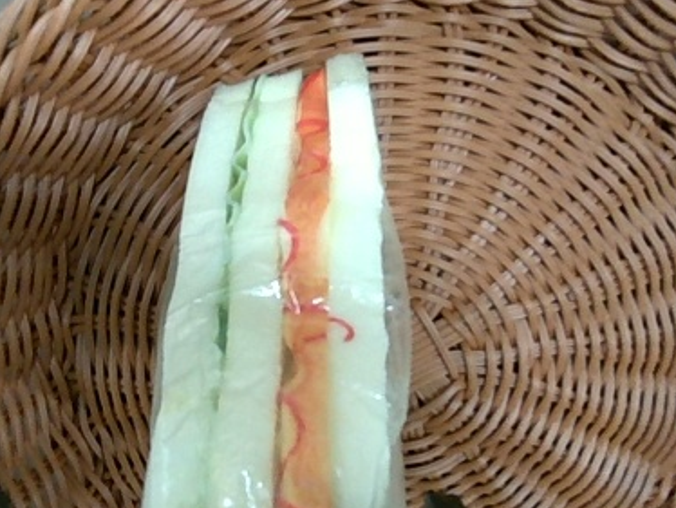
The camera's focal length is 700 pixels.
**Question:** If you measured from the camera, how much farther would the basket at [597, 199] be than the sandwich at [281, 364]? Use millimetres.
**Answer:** 82

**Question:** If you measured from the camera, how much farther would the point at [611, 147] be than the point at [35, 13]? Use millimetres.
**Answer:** 55

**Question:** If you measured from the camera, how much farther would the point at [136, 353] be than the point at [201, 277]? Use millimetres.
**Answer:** 67

